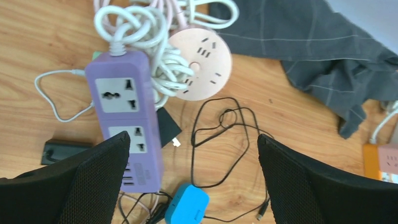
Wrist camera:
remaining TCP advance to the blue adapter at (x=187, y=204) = 0.3 inches.
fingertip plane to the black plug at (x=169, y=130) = 3.1 inches.
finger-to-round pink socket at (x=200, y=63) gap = 6.2 inches.
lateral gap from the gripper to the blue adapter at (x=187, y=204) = 0.3 inches to the left.
